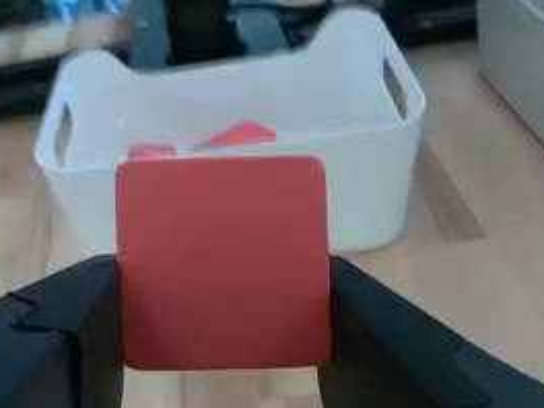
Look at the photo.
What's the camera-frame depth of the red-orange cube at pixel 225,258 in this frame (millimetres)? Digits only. 93
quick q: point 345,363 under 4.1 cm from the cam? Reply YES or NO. NO
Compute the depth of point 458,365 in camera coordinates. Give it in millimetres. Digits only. 74
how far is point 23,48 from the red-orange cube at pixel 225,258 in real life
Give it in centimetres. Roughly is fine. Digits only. 60
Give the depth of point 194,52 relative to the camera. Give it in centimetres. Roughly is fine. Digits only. 51
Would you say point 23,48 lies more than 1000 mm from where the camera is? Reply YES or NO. NO
